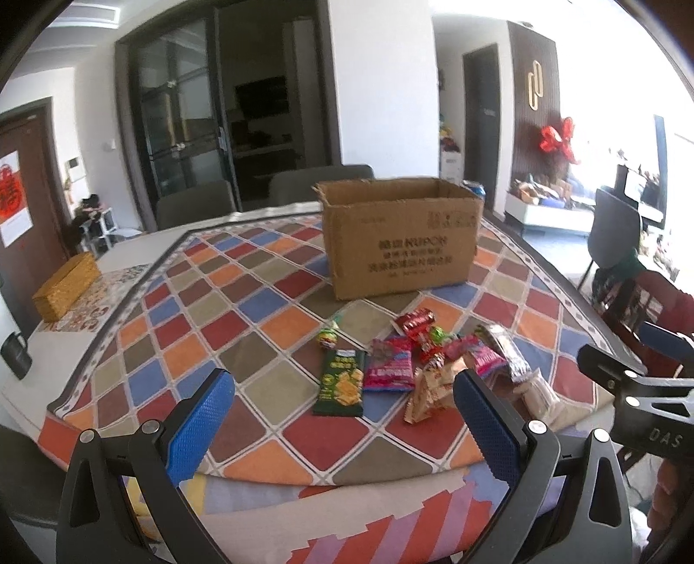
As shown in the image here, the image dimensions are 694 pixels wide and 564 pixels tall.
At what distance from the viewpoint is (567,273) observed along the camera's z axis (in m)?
1.664

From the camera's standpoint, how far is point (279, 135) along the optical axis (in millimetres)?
3032

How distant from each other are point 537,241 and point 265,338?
276.6cm

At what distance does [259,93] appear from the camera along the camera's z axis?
8.702 feet

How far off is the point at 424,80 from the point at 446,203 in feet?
4.664

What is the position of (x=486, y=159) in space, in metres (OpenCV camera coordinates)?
(1.875, -1.792, 2.818)

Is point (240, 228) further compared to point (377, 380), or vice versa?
point (240, 228)

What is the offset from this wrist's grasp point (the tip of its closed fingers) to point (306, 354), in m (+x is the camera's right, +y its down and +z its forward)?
(-0.047, 0.040, 0.198)

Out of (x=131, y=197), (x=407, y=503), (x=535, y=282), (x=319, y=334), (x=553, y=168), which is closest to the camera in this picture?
(x=407, y=503)

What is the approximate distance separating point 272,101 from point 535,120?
10.318 feet

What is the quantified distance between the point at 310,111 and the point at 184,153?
0.916m

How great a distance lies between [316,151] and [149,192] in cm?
130.0

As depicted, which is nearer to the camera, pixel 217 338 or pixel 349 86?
pixel 217 338

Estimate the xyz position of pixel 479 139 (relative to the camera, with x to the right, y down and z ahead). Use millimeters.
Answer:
(1854, -2129, 2852)

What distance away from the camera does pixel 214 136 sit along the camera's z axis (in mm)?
1387

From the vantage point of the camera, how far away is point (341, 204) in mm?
452

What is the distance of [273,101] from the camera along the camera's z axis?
275.4 centimetres

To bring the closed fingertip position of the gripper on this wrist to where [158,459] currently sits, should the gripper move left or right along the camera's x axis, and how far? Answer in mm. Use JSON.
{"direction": "left", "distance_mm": 49}

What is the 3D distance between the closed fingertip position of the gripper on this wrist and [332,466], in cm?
14.4

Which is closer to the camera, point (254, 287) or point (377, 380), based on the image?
point (377, 380)

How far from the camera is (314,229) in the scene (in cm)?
65.1

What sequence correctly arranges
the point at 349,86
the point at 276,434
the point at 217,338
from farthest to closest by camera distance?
the point at 349,86 > the point at 217,338 > the point at 276,434

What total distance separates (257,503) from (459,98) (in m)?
4.121

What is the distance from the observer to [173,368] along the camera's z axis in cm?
31.4

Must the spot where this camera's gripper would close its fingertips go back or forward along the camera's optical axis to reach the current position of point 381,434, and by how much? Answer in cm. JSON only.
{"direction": "forward", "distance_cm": 10.4}

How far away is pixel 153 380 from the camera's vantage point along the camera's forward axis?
0.969 feet

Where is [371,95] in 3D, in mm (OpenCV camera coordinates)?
(160, -1130, 1194)
